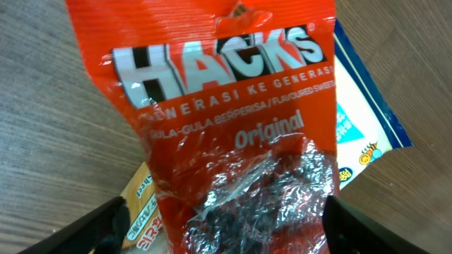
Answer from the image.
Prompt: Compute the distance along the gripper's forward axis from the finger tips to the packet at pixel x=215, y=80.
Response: 0.4 in

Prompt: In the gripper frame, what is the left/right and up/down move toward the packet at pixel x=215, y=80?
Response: 0.1 in to the left / 2.0 in up

